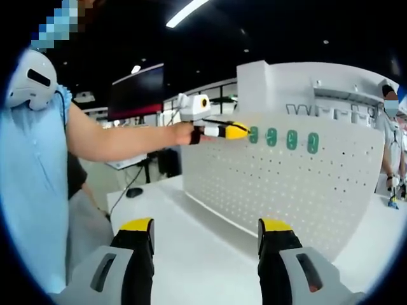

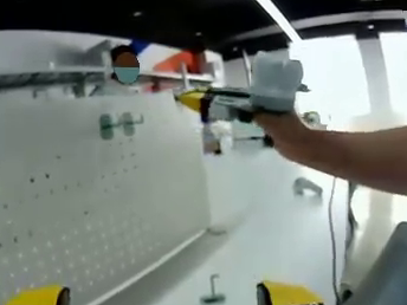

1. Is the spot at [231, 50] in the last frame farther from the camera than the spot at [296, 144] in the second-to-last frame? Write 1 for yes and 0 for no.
1
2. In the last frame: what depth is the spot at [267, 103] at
about 13.1 in
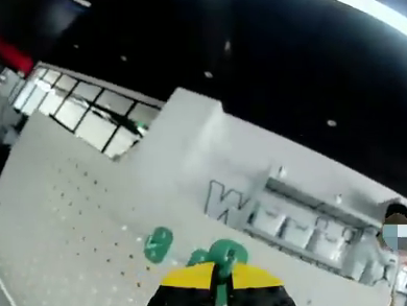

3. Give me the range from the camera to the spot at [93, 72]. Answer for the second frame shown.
about 103.1 in
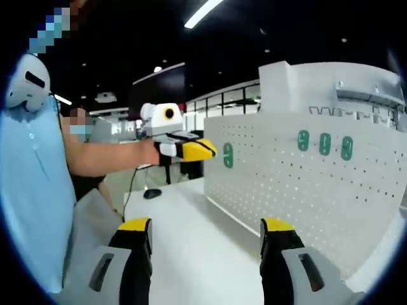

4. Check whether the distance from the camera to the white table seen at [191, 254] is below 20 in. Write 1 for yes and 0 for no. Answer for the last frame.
1
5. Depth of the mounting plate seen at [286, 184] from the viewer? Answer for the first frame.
about 11.0 in
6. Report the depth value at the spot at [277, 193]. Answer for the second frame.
about 36.3 in
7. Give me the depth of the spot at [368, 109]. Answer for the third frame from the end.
about 175.7 in
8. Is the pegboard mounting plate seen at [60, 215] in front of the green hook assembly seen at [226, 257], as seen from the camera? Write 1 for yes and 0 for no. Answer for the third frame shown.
0
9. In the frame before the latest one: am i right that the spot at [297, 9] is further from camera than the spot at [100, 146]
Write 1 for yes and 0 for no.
0
